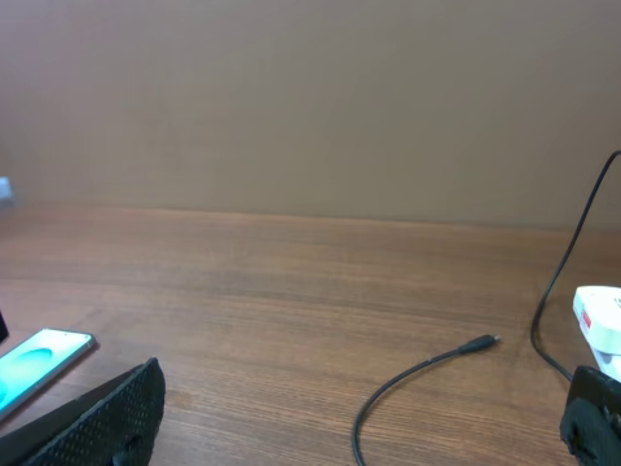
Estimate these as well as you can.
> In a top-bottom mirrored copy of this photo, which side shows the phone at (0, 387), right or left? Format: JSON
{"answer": "left"}
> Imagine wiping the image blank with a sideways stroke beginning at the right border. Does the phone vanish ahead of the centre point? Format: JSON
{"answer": "no"}
